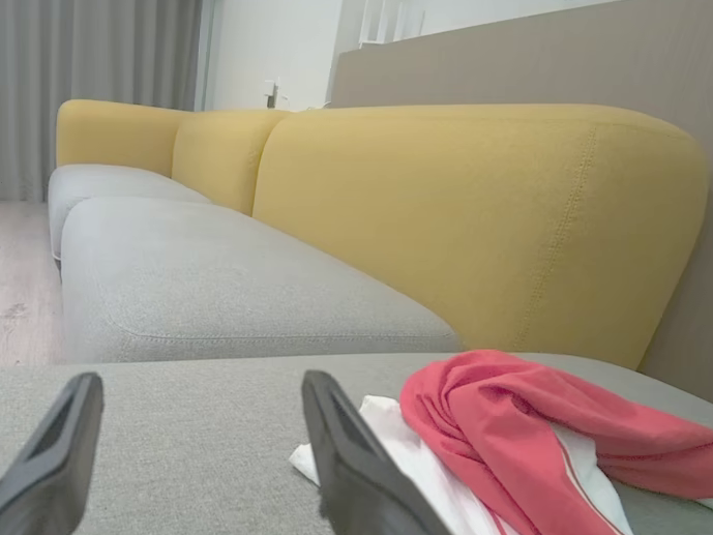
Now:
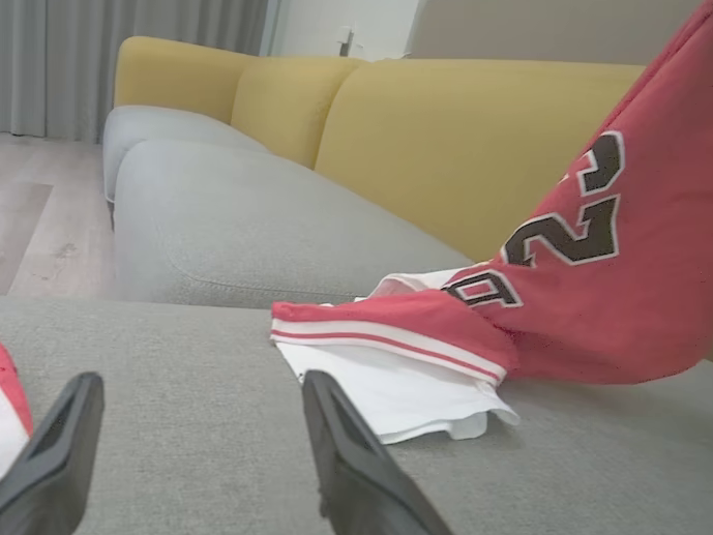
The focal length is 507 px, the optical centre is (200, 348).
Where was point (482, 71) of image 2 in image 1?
[391, 118]
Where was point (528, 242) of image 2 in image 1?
moved
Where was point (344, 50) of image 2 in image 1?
[270, 102]
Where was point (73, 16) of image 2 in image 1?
[11, 83]
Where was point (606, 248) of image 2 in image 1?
moved
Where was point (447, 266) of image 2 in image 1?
[376, 300]
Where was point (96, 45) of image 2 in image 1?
[35, 109]
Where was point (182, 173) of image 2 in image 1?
[121, 230]
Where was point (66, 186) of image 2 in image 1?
[13, 247]
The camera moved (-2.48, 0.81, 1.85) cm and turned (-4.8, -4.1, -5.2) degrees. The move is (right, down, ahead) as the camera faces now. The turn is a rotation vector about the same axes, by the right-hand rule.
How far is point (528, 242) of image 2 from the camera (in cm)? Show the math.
Same point in image 1: it moved, so can't triangulate
Depth: about 34.2 cm
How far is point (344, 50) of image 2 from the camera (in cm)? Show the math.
Same point in image 1: (270, 102)
Lens distortion: small
Corrected for the turn = (270, 102) rotated by (4.8, 4.1, 5.2) degrees = (337, 53)
Parallax in x = 337 - 344 = -7 px, too small to triangulate
Depth: about 212.1 cm
